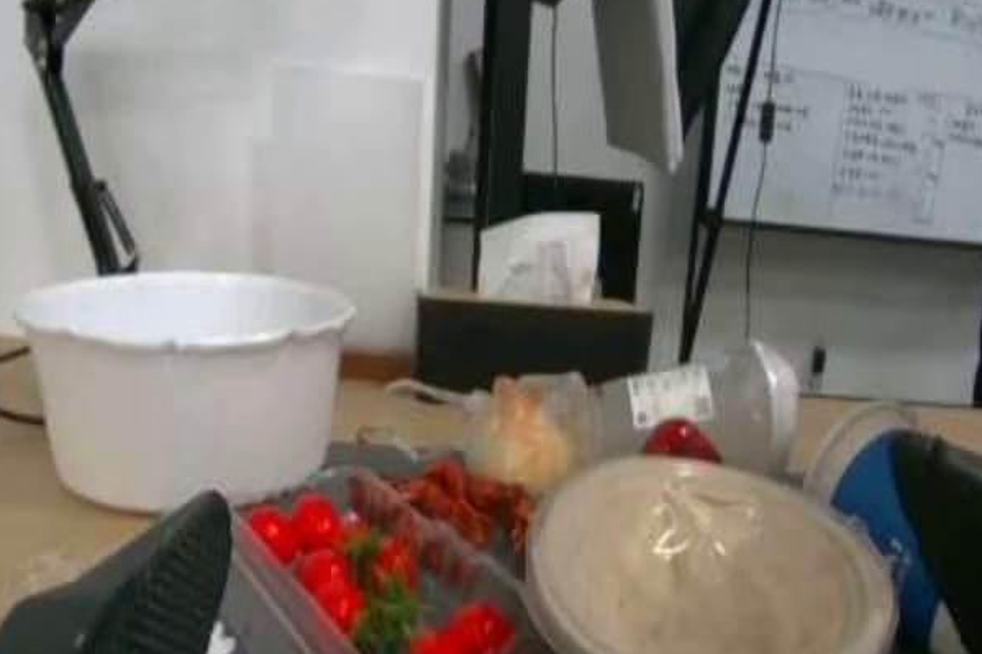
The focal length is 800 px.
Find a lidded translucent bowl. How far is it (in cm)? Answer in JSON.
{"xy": [704, 623], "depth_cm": 36.3}
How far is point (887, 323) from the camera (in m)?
3.048
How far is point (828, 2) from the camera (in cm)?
253.3
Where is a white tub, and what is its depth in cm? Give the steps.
Position in the image: (177, 377)
Opposite edges: (44, 404), (337, 372)
Size in the image = √((337 - 44)² + (404 - 372)²) = 295 px
True size ≈ 18.0 cm
Depth = focal length · true size / size in the image = 800 · 18.0 / 295 = 48.8 cm
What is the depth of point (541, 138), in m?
2.746
